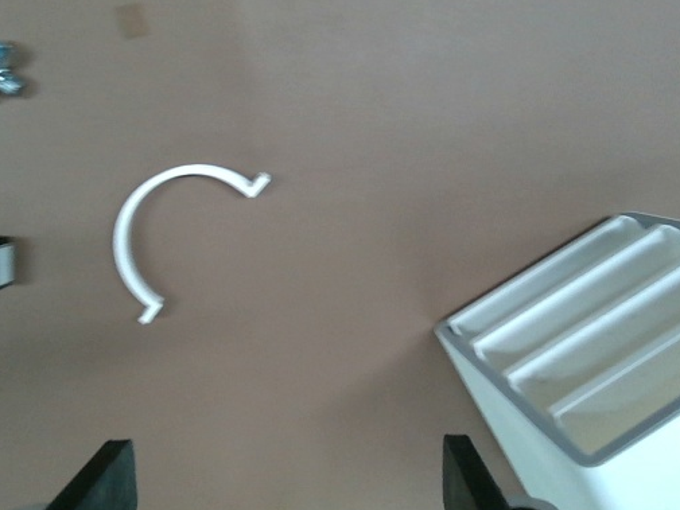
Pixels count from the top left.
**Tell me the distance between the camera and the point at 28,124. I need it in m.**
0.486

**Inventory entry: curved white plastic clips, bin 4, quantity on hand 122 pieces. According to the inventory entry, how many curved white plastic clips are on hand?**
There are 122 pieces on hand.

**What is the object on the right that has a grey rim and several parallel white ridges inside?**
It is a white container or tray divided into long slots.

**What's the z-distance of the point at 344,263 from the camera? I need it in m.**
0.591

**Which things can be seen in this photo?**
There is a curved white piece, a ridged white container with a grey rim, two dark gripper fingers, and two partly visible small objects at the left edge, all over a brown surface.

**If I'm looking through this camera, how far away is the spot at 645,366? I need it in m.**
0.427

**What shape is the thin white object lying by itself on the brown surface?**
A C-shaped open curve

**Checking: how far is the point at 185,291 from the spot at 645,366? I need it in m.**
0.437

